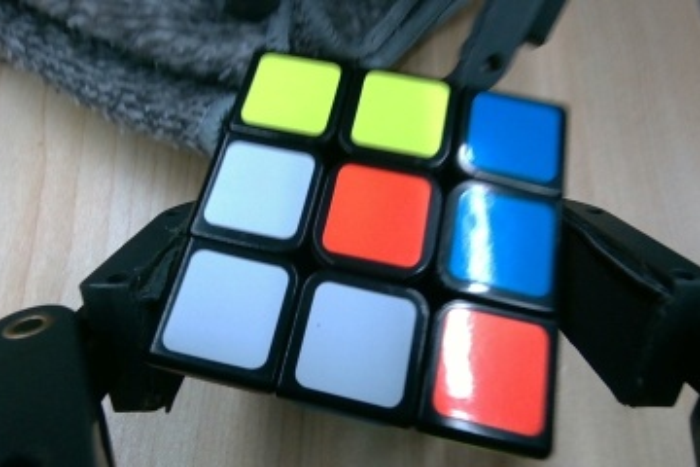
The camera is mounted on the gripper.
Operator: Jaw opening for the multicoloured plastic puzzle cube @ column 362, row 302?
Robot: 5.1 cm
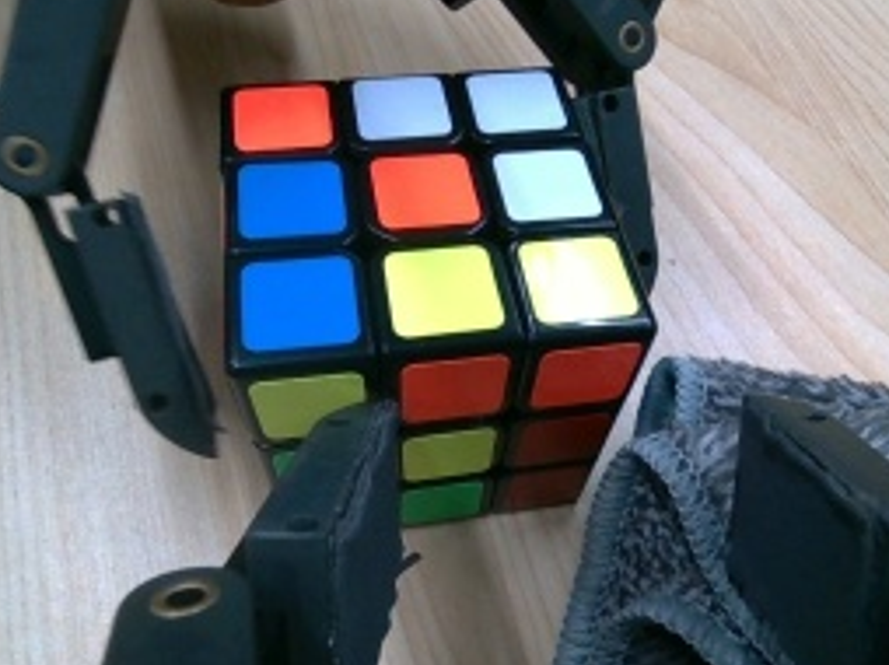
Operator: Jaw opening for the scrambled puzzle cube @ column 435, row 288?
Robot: 4.7 cm
